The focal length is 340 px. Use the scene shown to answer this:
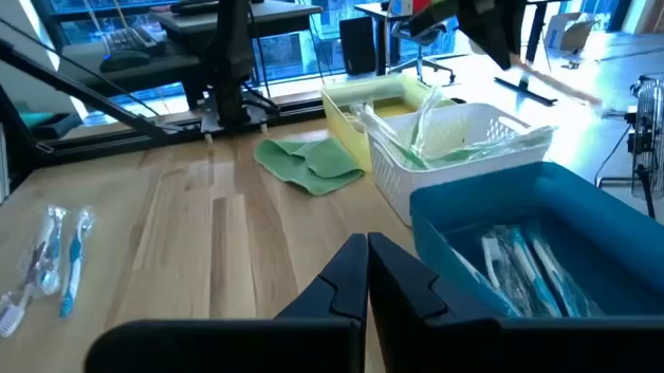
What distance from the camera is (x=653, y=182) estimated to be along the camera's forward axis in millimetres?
1412

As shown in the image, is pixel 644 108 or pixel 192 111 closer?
pixel 192 111

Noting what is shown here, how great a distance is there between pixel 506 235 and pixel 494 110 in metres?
0.195

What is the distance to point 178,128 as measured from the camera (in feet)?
2.194

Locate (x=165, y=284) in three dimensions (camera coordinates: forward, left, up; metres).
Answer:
(0.367, 0.178, -0.105)

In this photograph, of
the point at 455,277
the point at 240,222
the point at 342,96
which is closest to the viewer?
the point at 455,277

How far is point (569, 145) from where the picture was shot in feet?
7.120

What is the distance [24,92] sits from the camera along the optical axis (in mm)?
2891

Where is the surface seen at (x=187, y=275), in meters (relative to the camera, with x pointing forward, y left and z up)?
(0.376, 0.158, -0.097)

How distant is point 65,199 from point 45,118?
3303 millimetres

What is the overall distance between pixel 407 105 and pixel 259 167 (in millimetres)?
345

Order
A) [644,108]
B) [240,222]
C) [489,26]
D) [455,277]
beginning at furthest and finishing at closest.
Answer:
[644,108] → [240,222] → [489,26] → [455,277]

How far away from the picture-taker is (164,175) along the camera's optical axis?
0.562 metres

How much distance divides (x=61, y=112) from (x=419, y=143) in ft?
12.016

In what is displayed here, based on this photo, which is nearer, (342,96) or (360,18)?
(342,96)

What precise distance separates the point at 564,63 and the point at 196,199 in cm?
423.0

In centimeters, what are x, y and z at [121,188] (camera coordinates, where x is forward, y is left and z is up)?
(54.0, 33.1, -0.3)

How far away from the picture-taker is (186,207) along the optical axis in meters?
0.483

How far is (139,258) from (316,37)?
3.435 metres

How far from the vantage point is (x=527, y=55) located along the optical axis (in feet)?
9.592

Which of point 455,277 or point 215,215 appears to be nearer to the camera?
point 455,277

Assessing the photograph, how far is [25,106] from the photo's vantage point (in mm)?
2950

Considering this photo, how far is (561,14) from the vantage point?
3705mm
